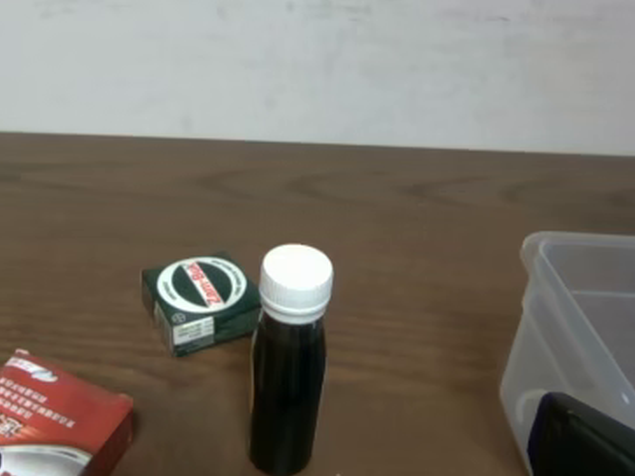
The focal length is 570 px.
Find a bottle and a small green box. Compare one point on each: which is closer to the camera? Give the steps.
Bottle: at (298, 273), depth ≈ 22.9 cm
Small green box: at (200, 293), depth ≈ 35.1 cm
Compare the depths: 22.9 < 35.1
Closer to the camera: bottle
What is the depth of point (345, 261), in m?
0.435
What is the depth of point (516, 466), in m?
0.286
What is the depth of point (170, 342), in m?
0.338
